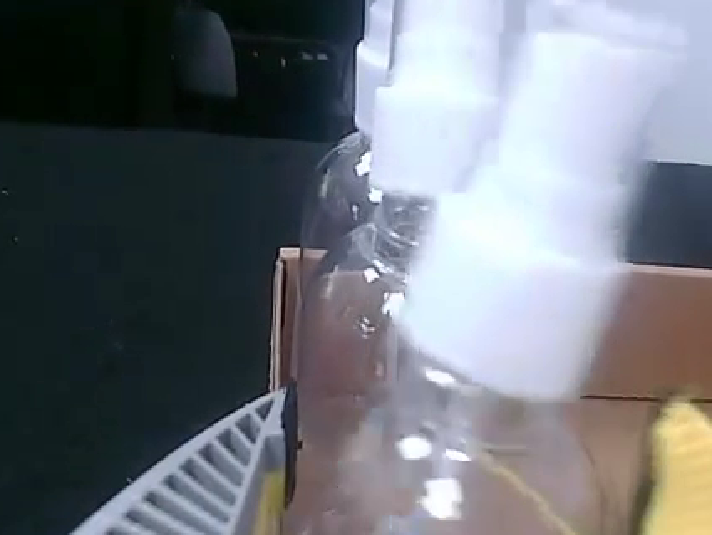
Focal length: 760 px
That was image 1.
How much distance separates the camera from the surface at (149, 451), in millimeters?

The surface at (149, 451) sits about 220 millimetres away.

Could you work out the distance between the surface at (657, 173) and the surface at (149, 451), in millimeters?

Roughly 345 millimetres in a straight line.

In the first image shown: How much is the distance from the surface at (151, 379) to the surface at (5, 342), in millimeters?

I'd say 49 millimetres.

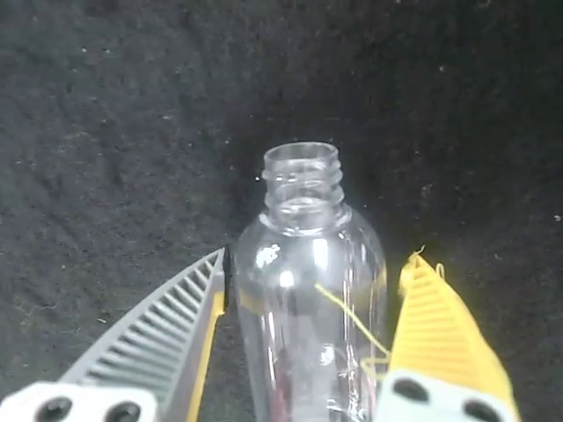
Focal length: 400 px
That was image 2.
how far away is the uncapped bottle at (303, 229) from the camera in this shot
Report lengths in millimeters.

It's roughly 105 millimetres from the lens.

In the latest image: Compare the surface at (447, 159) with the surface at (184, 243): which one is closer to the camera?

The closer one is the surface at (447, 159).

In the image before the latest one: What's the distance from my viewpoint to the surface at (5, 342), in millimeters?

It's about 247 millimetres away.

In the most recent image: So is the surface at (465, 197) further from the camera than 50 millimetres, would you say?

yes

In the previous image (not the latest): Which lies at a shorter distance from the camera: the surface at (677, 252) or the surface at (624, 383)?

The surface at (624, 383) is closer to the camera.

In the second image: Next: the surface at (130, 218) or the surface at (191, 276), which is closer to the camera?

The nearer one is the surface at (191, 276).

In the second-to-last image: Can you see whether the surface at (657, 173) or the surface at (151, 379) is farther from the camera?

The more distant is the surface at (657, 173).

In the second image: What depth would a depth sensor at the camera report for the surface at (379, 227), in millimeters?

I'd say 125 millimetres.

